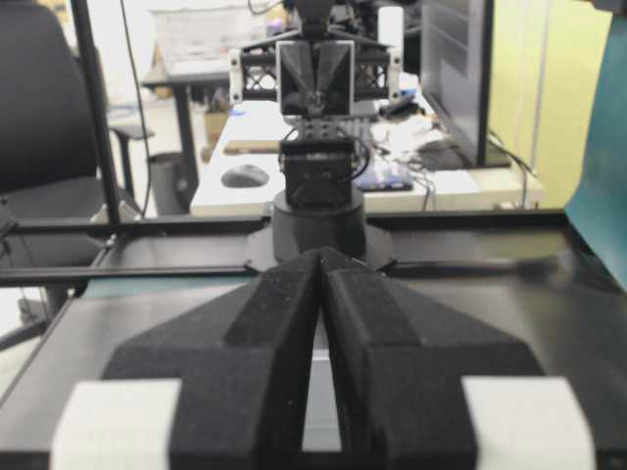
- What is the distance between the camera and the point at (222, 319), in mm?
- 105 millimetres.
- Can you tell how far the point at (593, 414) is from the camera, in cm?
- 55.3 centimetres.
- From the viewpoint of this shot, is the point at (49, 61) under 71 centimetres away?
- No.
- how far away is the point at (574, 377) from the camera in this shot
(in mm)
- 600 millimetres.
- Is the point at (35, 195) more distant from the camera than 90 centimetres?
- Yes.
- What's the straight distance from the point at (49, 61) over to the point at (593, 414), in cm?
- 162.0 centimetres.
